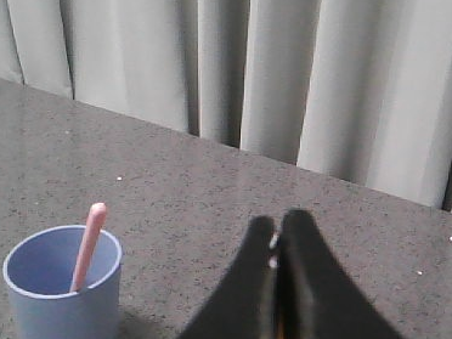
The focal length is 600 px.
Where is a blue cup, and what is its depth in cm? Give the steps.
Location: (66, 327)
Edge pixels: (12, 309), (118, 309)
Apparent size = 118 - 12 = 106 px
True size ≈ 7.0 cm
Depth = focal length * true size / apparent size = 600 * 7.0 / 106 = 39.6 cm
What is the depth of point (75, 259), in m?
0.46
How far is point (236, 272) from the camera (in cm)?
8.9
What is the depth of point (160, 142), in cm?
79.5
